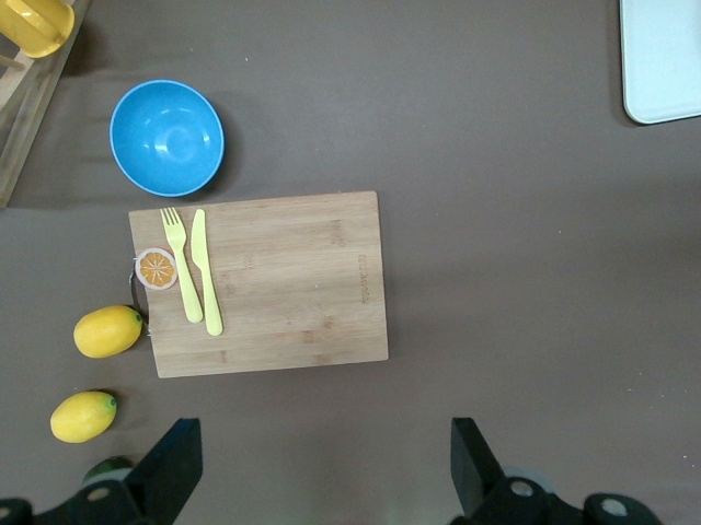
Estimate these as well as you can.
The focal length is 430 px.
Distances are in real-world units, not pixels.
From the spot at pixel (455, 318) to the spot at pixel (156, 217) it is 432 mm.
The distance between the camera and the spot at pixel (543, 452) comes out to 650 mm.
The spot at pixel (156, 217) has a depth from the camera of 557 mm.
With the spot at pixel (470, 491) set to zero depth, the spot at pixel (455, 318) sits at 486 mm.
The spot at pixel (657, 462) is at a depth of 658 mm.
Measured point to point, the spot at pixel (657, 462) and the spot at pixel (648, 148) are 481 mm apart.
